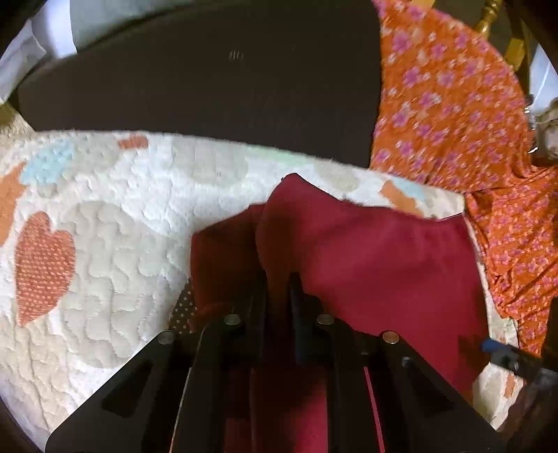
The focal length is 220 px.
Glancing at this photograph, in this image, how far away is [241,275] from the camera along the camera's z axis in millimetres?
139

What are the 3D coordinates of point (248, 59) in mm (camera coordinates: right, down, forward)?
(-31, -192, 188)

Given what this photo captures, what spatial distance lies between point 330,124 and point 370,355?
0.941ft

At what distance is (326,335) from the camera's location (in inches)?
2.86

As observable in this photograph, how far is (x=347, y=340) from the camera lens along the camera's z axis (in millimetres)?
67

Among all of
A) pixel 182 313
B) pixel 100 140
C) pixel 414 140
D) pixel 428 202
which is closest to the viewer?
pixel 182 313

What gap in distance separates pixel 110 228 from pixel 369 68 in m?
0.331

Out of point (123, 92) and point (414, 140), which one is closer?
point (123, 92)

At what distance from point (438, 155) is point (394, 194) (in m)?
0.175

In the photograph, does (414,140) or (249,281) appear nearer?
(249,281)

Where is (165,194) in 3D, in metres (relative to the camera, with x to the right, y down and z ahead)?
(-0.097, -0.030, 0.169)

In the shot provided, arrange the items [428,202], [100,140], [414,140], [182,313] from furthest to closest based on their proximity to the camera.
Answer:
[428,202]
[414,140]
[100,140]
[182,313]

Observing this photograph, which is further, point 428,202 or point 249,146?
point 428,202

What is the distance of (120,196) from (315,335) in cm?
18.3

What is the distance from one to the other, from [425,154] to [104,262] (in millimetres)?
504

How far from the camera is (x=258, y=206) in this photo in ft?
0.588

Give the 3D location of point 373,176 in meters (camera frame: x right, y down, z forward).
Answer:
(0.160, -0.085, 0.324)

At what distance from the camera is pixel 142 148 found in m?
0.191

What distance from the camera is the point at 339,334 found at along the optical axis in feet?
0.229

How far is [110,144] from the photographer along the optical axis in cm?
17.7

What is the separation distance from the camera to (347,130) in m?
0.283

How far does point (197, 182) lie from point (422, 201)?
37.5 centimetres

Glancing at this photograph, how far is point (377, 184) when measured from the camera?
0.308 meters
